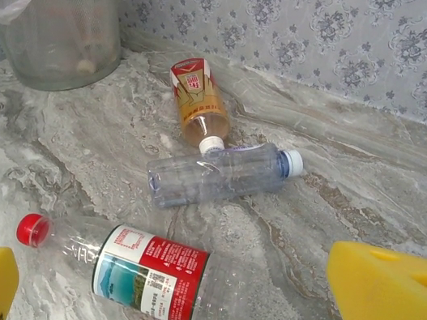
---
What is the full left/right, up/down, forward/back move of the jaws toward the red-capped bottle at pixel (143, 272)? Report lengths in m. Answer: 0.021m to the left; 0.140m down; 0.121m forward
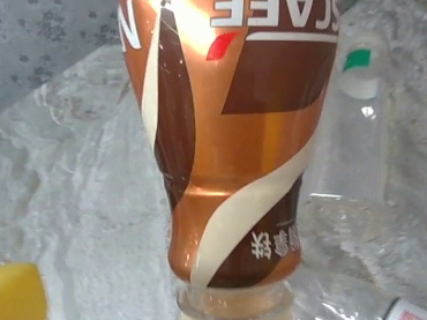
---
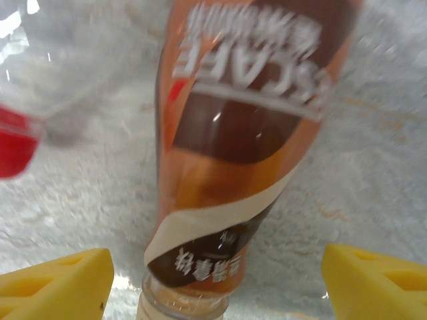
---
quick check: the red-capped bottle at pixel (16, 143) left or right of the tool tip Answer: left
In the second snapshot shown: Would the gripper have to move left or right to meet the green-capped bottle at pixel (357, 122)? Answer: right
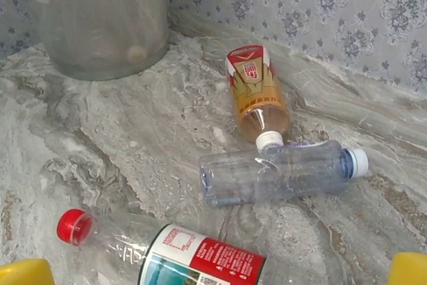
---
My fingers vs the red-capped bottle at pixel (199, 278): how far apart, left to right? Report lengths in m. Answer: 0.015m to the left
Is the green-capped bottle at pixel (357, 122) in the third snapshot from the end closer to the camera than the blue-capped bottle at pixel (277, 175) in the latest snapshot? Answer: no
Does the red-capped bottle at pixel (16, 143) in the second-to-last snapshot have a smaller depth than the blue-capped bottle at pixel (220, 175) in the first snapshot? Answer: yes
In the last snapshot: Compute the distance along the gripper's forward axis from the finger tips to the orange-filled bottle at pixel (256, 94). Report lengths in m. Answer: roughly 0.329m
